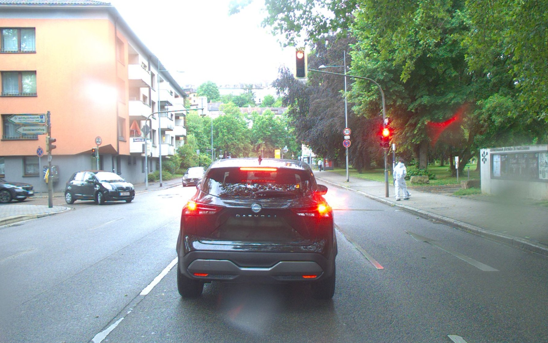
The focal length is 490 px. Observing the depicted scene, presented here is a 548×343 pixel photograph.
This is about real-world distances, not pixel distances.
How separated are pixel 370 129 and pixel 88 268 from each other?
153 ft

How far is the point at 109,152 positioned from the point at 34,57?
7.69 m

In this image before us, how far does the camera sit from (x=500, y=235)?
1074cm

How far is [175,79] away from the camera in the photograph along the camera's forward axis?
2404 inches

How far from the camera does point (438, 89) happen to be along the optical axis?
32.5 m

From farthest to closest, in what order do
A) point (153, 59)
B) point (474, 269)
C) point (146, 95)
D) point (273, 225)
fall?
point (153, 59) → point (146, 95) → point (474, 269) → point (273, 225)

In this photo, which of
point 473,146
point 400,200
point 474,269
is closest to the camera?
point 474,269

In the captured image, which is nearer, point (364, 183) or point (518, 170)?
point (518, 170)

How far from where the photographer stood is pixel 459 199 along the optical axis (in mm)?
19046

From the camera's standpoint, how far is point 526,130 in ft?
114

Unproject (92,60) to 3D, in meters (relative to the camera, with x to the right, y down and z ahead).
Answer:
(-12.27, -7.16, 33.35)

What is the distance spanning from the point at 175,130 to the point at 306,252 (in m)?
61.2

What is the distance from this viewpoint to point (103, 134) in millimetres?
33446

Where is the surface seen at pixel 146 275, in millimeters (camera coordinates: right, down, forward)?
(-1814, 1410, 7032)

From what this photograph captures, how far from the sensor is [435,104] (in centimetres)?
3248

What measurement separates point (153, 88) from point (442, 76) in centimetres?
2992

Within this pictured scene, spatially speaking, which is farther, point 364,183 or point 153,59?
point 153,59

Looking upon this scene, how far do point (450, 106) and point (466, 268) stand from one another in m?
28.5

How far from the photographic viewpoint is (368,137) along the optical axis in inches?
2063

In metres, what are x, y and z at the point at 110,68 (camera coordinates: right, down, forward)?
(-11.15, -6.67, 33.51)

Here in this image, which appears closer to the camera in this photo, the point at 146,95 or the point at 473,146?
the point at 473,146

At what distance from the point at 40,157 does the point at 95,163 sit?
157 inches

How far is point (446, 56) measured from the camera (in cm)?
3026
